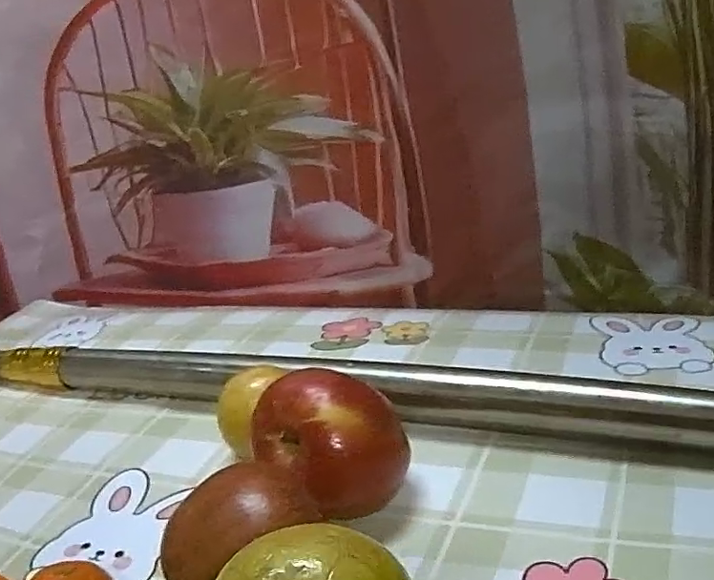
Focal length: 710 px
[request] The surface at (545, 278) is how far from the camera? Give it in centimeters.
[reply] roughly 70.5cm
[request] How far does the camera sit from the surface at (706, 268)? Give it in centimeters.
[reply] roughly 64.5cm
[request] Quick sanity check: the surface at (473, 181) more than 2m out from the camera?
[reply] no
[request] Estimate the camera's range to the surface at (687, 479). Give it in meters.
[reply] roughly 0.293m
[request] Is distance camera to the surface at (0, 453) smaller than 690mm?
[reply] yes
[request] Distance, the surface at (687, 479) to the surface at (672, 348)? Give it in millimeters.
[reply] roughly 137mm
